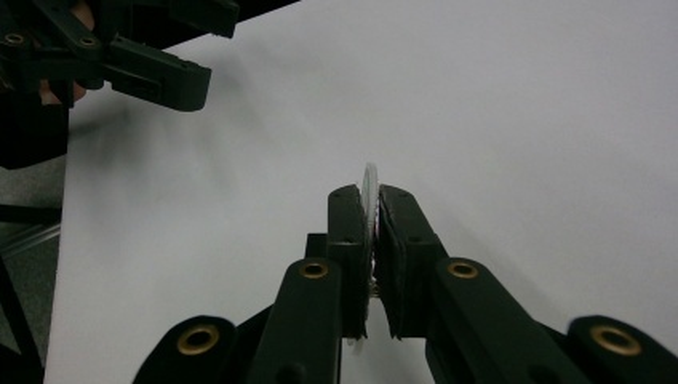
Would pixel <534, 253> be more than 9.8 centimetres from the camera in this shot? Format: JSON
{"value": true}
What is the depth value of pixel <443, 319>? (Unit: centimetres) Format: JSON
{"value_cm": 7}
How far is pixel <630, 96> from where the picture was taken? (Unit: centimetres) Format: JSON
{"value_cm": 17}
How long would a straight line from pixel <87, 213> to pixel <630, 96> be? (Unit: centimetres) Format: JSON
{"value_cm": 29}
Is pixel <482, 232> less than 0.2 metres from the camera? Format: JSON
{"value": true}
